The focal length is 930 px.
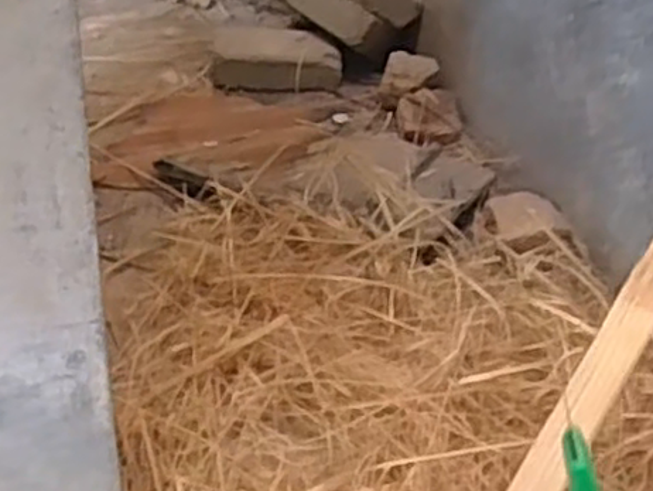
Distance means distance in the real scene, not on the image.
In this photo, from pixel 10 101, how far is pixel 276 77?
100.6 cm

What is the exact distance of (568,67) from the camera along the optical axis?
4.053 feet

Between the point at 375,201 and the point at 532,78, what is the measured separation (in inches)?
12.16

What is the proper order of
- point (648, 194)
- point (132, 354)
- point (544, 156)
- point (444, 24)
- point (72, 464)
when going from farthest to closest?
point (444, 24), point (544, 156), point (648, 194), point (132, 354), point (72, 464)

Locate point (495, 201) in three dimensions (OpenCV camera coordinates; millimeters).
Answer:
(232, -60, 1305)

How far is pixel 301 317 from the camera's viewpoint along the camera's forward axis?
1.06 meters

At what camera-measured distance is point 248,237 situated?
3.758ft

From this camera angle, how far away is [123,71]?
149.7cm

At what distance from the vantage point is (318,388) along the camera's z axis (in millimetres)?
1005

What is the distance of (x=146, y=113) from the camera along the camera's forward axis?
1.39 metres

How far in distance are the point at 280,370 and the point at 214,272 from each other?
0.529ft

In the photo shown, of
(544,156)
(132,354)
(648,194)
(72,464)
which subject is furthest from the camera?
(544,156)

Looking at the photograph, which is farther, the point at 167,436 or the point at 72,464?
the point at 167,436

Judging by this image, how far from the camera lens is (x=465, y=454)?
3.175 feet

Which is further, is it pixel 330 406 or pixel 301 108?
pixel 301 108

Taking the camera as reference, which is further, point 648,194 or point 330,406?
point 648,194

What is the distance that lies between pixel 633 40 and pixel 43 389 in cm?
80.5

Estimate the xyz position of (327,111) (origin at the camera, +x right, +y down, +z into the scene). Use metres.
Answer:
(0.000, -0.211, 1.472)

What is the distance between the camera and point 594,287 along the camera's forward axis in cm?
118.7

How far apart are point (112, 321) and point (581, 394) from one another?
86.6 cm

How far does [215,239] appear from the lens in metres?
1.14

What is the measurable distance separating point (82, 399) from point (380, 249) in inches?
19.97

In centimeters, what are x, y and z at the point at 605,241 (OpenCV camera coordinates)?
(36.2, -0.5, 124.1)
